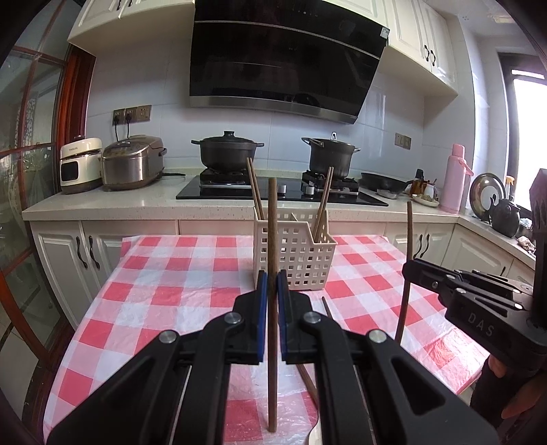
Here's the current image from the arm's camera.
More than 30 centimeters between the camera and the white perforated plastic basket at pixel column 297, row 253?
yes
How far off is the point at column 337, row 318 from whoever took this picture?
Roughly 33.0 centimeters.
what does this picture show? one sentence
a bright kitchen with pale cabinets, a dark range hood over two black pots, a white basket holding wooden sticks on a pink checked surface, and a black tripod and camera gear in front.
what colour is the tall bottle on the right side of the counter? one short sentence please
it's pink.
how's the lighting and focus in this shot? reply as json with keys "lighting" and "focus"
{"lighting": "bright", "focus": "mostly sharp"}
